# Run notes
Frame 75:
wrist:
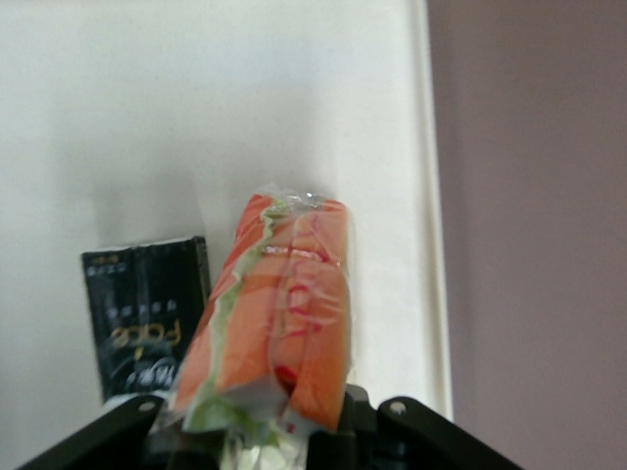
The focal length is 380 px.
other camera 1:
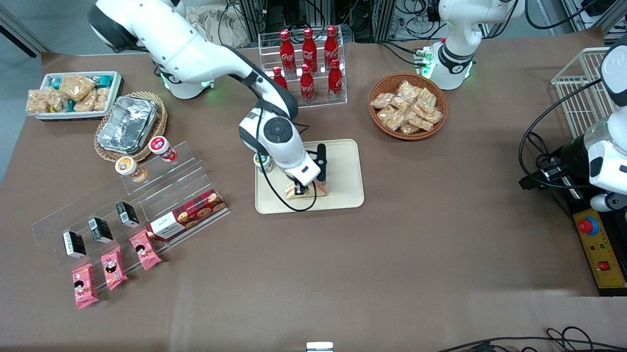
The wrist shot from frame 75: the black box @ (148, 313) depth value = 17.2cm
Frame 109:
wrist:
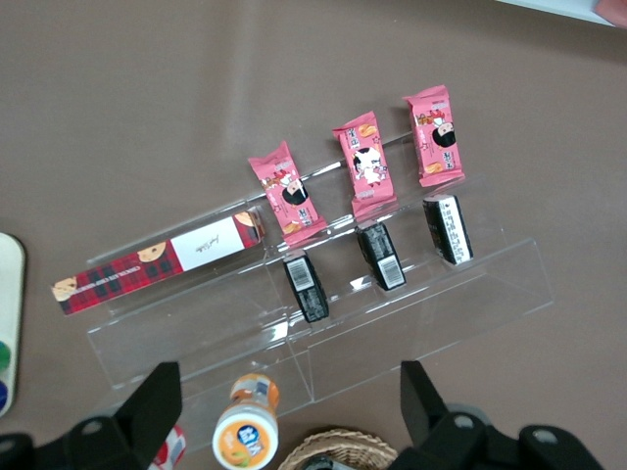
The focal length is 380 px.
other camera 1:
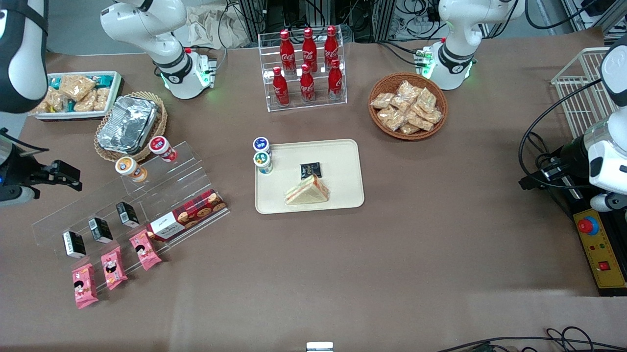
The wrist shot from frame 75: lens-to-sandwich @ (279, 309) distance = 9.9cm
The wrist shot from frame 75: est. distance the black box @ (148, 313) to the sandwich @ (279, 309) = 10.1cm
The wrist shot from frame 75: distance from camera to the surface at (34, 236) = 19.6cm
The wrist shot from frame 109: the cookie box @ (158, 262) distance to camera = 42.4cm
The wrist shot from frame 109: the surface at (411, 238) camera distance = 54.7cm
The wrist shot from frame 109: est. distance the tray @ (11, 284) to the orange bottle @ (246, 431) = 43.1cm
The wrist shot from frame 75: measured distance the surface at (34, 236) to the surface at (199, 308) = 10.2cm
